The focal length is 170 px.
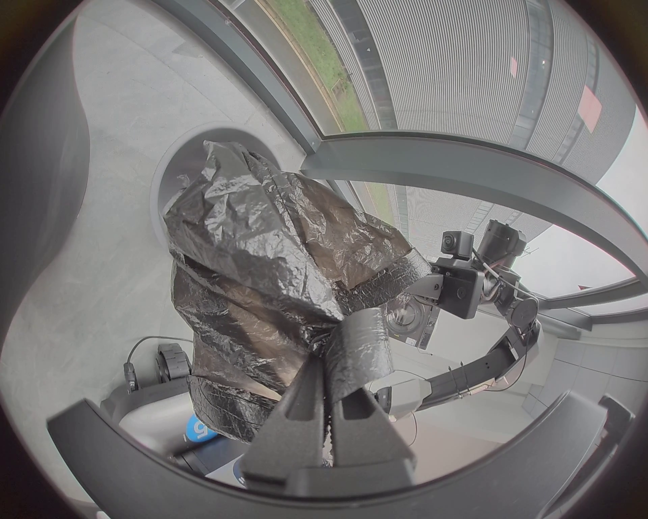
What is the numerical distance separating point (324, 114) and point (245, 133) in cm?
45.4

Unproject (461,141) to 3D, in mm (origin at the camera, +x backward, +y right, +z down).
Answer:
(-367, 404, -350)

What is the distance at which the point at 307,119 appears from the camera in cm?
51.5

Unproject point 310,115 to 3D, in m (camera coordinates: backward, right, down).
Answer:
(-0.506, -0.047, -0.512)

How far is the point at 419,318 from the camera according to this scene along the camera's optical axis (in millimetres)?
1691

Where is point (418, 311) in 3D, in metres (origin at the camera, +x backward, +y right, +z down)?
(-1.724, 1.024, 0.549)

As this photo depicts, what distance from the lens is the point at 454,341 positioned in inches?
66.07

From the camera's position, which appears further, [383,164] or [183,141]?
[383,164]

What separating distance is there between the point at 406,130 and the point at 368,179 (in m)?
0.209

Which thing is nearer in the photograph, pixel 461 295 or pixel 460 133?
pixel 461 295

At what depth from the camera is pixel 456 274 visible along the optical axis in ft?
0.518

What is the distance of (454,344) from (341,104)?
2.457 m

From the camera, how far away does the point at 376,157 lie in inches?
19.01

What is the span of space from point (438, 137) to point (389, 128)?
15.8 cm

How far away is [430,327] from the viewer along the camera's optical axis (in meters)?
1.598

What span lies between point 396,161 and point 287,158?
37.3cm

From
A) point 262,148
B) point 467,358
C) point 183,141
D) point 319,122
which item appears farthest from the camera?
point 467,358

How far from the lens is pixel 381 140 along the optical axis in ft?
1.611

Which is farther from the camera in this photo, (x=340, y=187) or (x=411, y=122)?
(x=340, y=187)

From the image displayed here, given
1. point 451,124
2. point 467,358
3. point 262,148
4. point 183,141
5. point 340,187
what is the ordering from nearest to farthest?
point 183,141, point 262,148, point 451,124, point 340,187, point 467,358

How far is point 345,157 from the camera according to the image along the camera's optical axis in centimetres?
53.9

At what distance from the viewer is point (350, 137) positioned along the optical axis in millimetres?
550

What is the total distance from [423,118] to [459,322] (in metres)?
2.190
